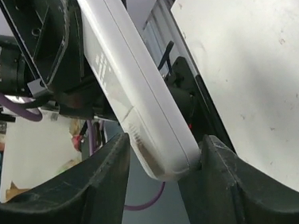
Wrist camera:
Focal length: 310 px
Does the ray from the fingers go within 0.8 in of the remote control at 117,63? Return JSON.
=> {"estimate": false}
How far in front of the end effector tip, along its axis, is the remote control at 117,63? Use inches. Return JSON.
=> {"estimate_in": 0.4}
